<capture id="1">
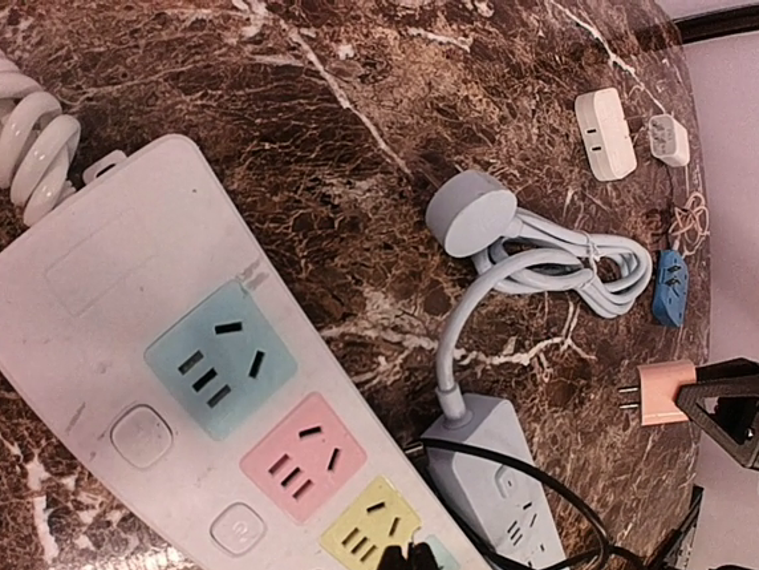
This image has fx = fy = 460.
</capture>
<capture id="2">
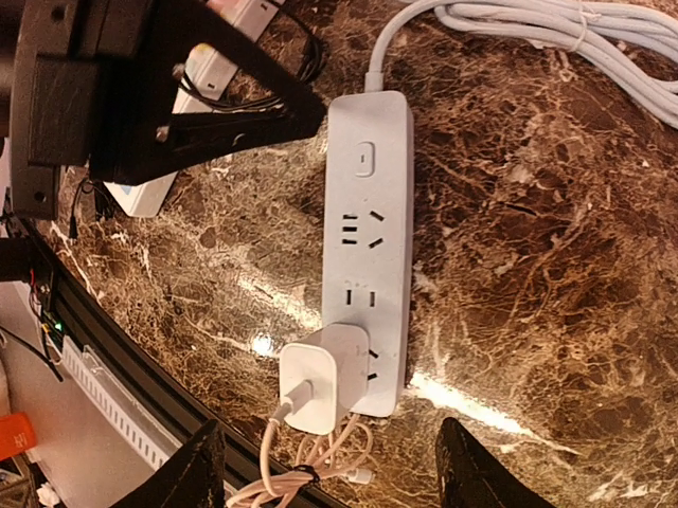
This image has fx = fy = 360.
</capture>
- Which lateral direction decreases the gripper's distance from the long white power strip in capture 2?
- left
